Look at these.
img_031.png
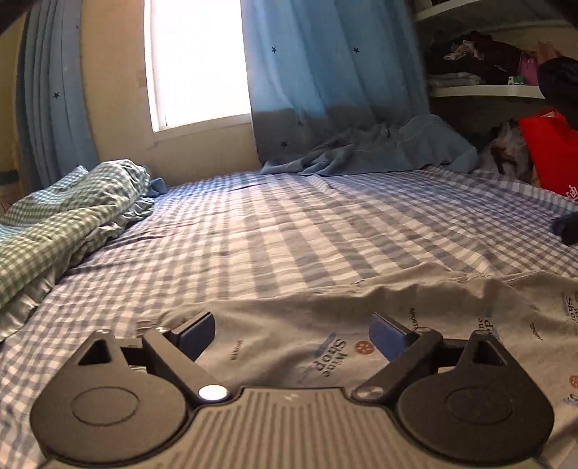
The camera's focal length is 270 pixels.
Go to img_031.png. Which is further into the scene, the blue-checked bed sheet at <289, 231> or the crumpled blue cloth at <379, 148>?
The crumpled blue cloth lies farther out.
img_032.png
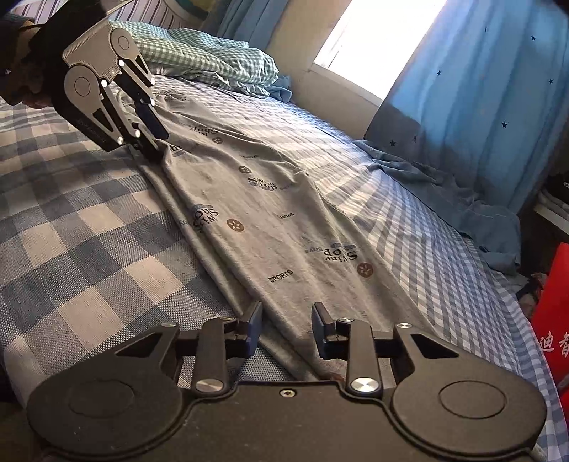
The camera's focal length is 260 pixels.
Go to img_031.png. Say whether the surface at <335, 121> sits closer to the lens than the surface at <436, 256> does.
No
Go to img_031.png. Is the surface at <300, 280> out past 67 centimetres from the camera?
No
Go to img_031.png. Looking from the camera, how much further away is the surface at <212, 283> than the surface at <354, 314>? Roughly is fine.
Around 11 centimetres, I think.
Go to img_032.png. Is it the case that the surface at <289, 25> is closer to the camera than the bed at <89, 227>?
No
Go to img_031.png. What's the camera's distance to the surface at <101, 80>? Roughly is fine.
Its depth is about 86 centimetres.
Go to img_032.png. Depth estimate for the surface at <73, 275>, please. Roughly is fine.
The camera is 12 centimetres from the surface at <73, 275>.
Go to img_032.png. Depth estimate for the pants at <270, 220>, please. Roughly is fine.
The pants at <270, 220> sits about 26 centimetres away.
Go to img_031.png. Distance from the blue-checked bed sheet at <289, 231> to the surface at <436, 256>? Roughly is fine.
25 centimetres or so.
